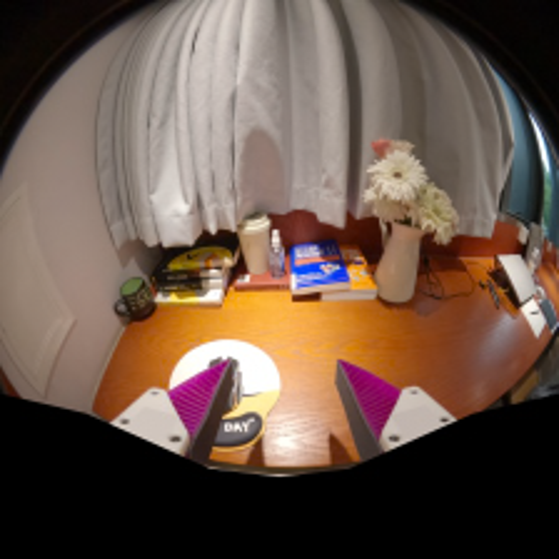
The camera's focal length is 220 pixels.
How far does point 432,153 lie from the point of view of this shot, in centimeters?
43.5
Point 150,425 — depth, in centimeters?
6.5
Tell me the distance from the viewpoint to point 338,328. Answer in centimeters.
47.9
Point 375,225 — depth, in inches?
25.2
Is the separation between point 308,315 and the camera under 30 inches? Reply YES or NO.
YES
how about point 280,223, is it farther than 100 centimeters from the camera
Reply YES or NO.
NO
